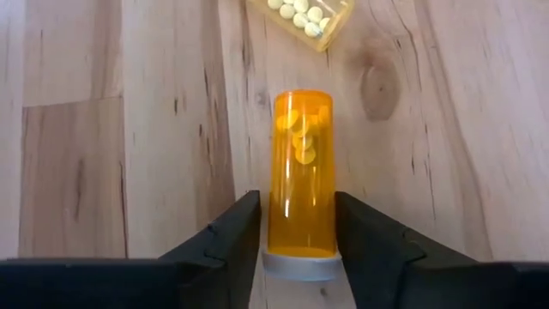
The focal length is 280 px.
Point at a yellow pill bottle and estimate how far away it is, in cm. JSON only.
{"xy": [302, 257], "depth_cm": 9.4}
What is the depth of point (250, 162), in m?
0.12
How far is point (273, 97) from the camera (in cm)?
12.0
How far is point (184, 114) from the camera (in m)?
0.12
